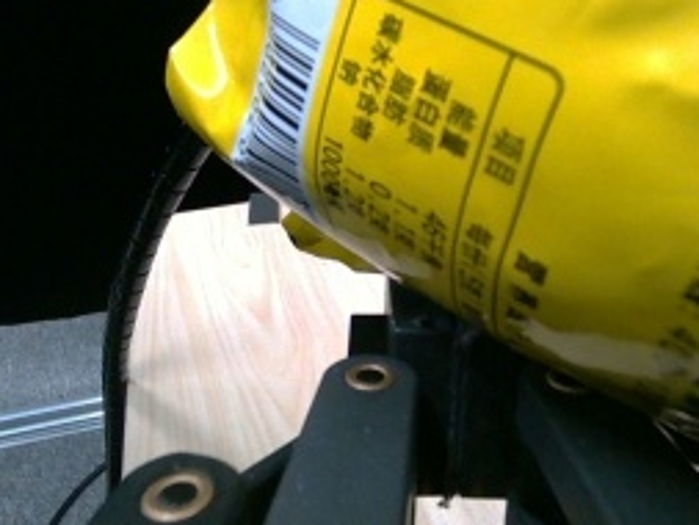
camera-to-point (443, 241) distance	6.3 cm
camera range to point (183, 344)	31.2 cm
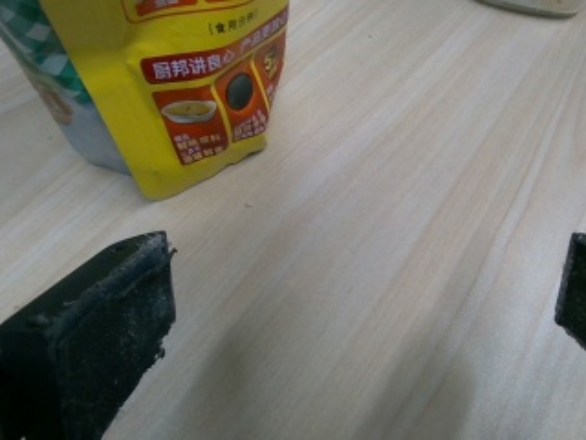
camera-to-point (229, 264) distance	12.9 cm
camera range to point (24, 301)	12.3 cm
